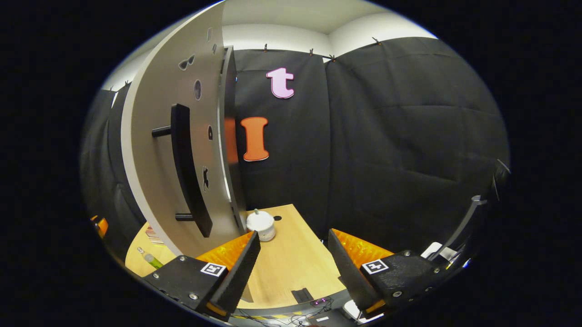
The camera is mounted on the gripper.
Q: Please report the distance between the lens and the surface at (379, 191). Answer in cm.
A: About 73.4 cm
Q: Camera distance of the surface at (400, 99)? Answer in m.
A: About 0.508 m
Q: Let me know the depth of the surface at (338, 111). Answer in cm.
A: About 98.6 cm
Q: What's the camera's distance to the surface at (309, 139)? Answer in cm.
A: About 107.1 cm
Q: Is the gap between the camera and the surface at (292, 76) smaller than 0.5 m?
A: No
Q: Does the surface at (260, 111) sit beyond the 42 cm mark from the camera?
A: Yes
